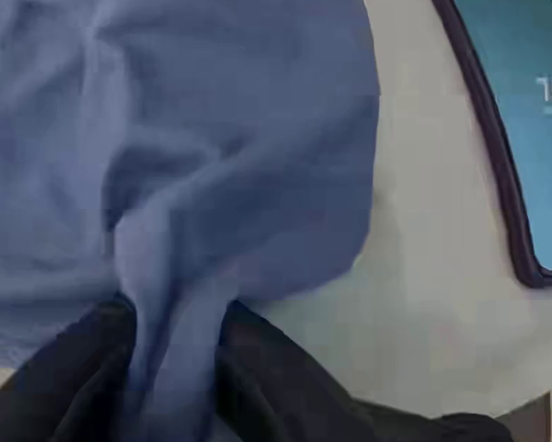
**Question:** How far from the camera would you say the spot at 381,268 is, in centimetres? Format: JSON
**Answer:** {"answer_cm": 14.4}

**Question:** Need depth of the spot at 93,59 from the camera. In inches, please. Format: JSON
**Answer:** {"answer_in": 5.4}

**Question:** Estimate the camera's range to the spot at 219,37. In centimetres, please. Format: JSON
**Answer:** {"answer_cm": 14.3}

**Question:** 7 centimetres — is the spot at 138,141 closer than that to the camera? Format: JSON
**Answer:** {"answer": false}

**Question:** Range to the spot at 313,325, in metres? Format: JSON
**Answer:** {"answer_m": 0.139}

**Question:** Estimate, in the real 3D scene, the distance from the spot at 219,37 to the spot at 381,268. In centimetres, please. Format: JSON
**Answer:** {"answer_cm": 10.5}

